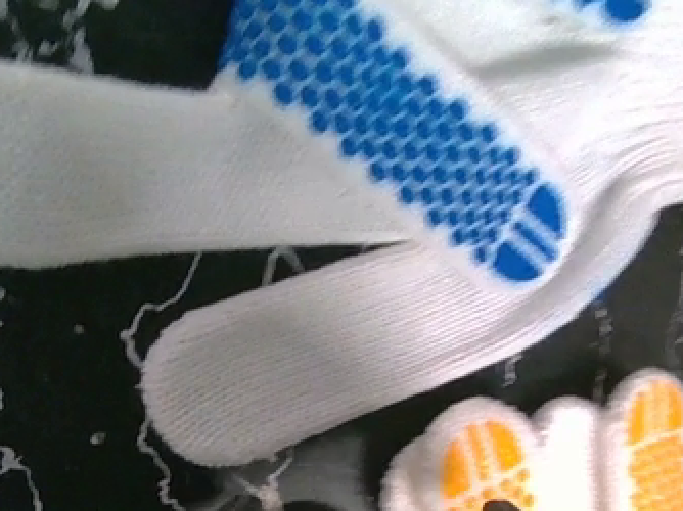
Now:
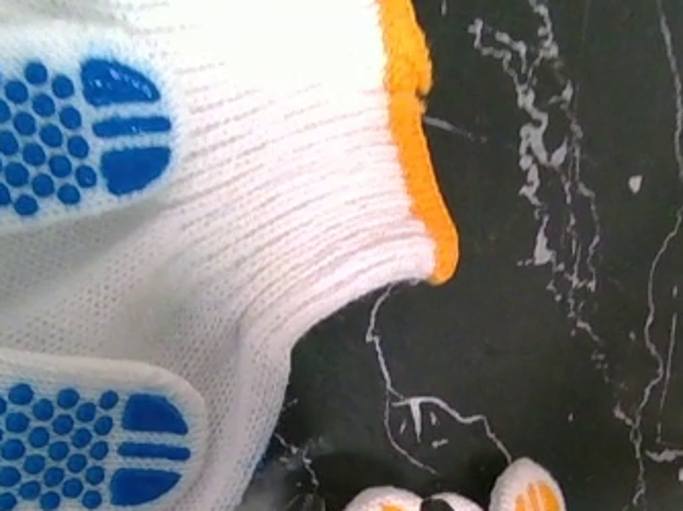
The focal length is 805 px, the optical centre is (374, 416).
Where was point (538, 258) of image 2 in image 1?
out of view
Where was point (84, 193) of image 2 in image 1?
[585, 5]
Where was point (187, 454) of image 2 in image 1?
[552, 257]
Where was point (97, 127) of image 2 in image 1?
out of view
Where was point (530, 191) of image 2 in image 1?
out of view
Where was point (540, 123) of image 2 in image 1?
out of view
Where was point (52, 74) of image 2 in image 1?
out of view
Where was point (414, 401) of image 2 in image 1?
out of view
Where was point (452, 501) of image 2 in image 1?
out of view
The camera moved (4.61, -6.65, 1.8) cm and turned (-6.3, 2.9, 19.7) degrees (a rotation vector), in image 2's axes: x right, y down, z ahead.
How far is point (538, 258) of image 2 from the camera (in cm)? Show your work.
Same point in image 1: out of view, so can't triangulate
Depth ≈ 19.5 cm
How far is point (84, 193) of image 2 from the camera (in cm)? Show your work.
Same point in image 1: (585, 5)
Lens distortion: small
Corrected for the turn = (585, 5) rotated by (6.3, -2.9, -19.7) degrees = (381, -153)
Shift in y = -153 - 193 = -346 px
Pixels from centre = -153 - 416 = -569 px
Depth = (focal length · move down - pixels from centre · move ahead) / shift = (805 · (-6.65) - (-569) · 1.8) / (-346) = (-5353.25 - (-1024.2)) / (-346) = -4329.05 / (-346) = 12.5 cm
